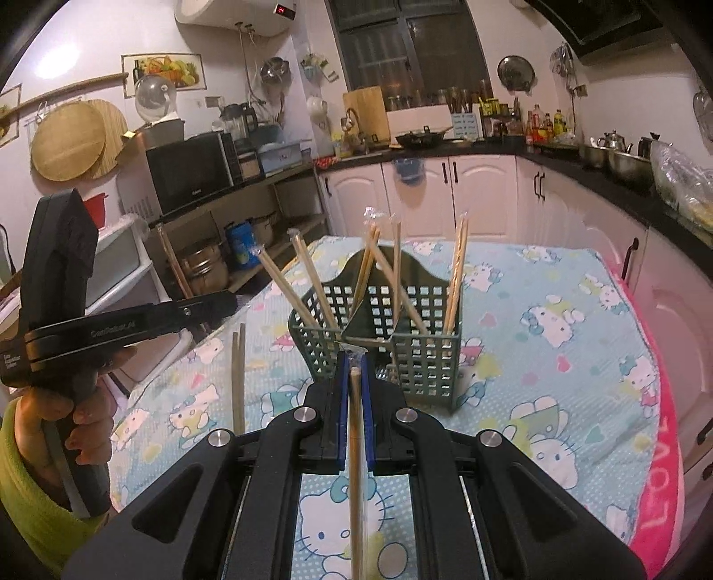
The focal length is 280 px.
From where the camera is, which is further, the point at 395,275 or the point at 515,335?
the point at 515,335

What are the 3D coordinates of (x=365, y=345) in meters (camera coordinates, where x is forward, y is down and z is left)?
(0.262, 0.049, -0.011)

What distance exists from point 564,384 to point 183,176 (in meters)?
1.18

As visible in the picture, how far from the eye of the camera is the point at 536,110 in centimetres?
114.5

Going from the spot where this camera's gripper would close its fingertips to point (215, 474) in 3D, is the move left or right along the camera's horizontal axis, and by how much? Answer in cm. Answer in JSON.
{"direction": "left", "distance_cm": 3.5}

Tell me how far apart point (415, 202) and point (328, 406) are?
1.65 metres

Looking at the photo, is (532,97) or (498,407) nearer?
(498,407)

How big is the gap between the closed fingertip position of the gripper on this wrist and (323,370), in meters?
0.19

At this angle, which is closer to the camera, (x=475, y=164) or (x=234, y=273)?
(x=234, y=273)

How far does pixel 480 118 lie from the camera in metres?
1.53

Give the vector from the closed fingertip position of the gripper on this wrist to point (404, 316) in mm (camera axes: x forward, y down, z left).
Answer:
(153, -13, -51)

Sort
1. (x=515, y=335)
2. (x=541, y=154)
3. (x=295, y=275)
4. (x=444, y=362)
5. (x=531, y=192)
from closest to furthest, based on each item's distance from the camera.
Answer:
1. (x=444, y=362)
2. (x=515, y=335)
3. (x=295, y=275)
4. (x=541, y=154)
5. (x=531, y=192)

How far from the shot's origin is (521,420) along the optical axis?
22.7cm

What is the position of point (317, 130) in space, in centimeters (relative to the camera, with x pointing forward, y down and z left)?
(179.2, -123.1, 28.3)

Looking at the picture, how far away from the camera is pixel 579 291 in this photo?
36.9cm

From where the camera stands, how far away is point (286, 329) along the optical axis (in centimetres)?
46.6

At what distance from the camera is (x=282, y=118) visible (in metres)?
1.71

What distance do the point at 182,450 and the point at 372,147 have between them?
83.51 inches

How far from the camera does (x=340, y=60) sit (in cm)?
160.5

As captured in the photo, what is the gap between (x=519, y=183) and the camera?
126.0 cm

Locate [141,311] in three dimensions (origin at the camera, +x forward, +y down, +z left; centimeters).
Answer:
(10.5, 0.9, 10.5)

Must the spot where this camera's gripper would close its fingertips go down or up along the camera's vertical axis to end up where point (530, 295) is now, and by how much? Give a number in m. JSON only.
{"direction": "up", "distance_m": 0.033}

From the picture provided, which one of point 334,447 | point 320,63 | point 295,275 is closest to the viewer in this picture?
point 334,447

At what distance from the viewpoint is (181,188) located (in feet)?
2.64

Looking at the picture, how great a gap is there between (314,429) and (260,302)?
1.759 feet

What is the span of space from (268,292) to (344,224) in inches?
51.45

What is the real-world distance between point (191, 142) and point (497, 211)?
1.62m
